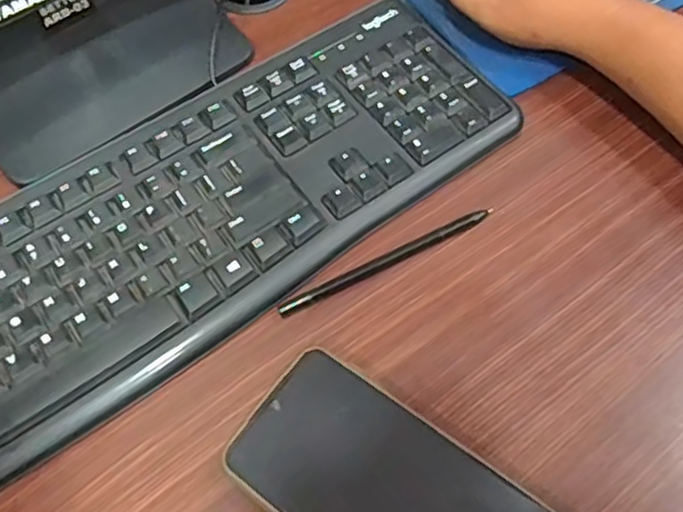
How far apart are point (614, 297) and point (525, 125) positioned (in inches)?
5.30

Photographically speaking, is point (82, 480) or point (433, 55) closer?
point (82, 480)

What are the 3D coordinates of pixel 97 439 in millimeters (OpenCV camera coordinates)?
(-123, 91, 370)

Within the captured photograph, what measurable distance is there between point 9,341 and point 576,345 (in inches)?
11.91

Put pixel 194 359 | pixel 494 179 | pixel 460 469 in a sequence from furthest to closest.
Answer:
pixel 494 179, pixel 194 359, pixel 460 469

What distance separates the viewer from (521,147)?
44.7cm

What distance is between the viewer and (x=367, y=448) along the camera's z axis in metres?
0.350

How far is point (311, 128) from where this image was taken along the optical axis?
440 mm

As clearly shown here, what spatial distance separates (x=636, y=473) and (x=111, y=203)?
1.054 feet

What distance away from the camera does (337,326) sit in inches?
15.37

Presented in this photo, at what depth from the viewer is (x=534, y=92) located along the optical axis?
1.561ft

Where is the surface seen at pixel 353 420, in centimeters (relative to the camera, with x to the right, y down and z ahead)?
(0.7, 8.0, 35.6)

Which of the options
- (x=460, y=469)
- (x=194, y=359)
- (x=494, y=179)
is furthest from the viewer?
(x=494, y=179)

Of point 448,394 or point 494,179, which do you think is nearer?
point 448,394

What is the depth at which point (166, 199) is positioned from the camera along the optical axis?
41.7 cm

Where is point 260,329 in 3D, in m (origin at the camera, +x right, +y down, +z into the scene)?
(-0.044, 0.039, 0.391)

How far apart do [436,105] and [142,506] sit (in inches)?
11.16

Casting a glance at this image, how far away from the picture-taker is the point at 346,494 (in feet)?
1.122

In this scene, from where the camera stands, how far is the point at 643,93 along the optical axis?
42.1 cm

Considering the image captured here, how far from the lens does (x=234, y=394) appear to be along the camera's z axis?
0.378 meters

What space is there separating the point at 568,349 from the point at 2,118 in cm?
38.9

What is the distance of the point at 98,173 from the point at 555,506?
0.316 meters
